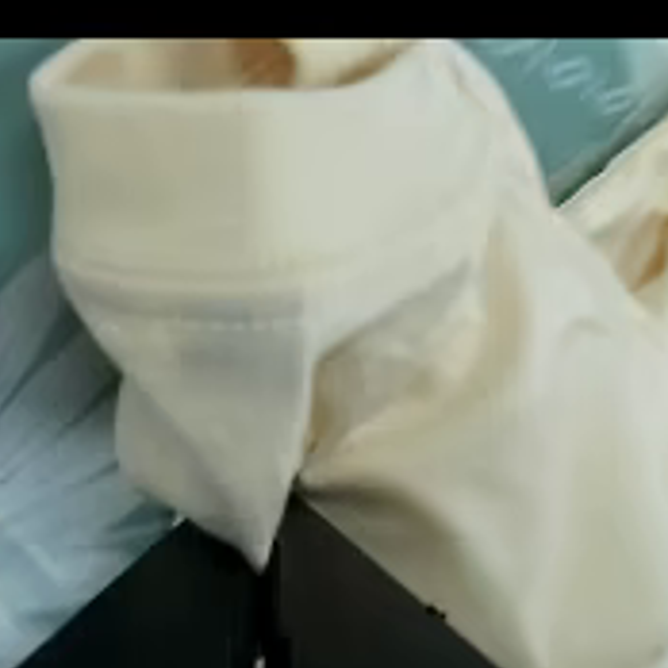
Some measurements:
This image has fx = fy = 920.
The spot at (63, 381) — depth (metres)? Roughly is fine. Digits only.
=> 0.16
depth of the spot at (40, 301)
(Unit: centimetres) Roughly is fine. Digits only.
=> 15
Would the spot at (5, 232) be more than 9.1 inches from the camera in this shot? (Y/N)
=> N
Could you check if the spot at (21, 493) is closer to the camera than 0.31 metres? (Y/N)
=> Y
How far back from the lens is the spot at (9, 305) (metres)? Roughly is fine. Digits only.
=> 0.15
